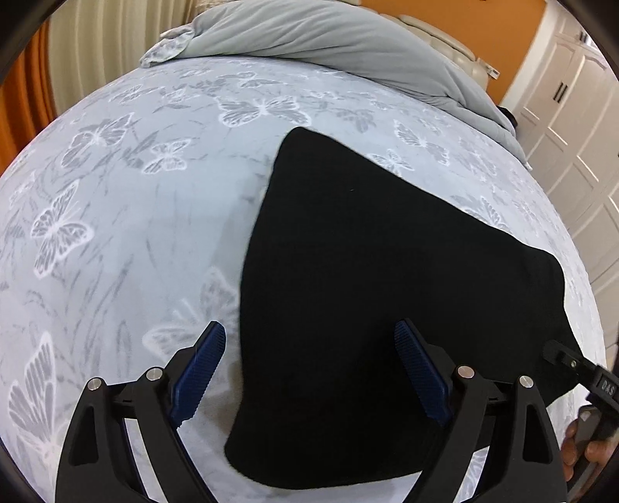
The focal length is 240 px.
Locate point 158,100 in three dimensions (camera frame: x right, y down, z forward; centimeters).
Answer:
(-27.1, -28.2, 28.9)

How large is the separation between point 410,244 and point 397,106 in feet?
1.75

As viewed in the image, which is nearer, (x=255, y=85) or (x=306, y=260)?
(x=306, y=260)

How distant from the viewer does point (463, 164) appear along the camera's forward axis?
39.1 centimetres

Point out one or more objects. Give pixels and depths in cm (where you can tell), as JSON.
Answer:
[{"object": "butterfly sheet", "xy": [127, 216], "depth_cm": 15.9}, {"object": "grey duvet", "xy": [328, 35]}]

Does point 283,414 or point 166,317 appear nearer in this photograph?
point 283,414

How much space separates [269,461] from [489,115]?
4.431ft

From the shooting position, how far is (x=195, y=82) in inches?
14.11

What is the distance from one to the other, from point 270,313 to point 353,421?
8.0cm

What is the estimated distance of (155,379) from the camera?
0.06 meters

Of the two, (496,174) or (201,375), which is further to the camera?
(496,174)

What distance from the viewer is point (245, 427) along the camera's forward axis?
0.333 ft

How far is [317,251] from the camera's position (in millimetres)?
161

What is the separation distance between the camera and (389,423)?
11.1cm

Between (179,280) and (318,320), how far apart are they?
0.10 metres

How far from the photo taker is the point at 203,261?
6.17 inches

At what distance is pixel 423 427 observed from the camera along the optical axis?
0.11 meters

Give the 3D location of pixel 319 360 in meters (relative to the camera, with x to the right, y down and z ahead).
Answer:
(0.005, 0.056, 0.126)
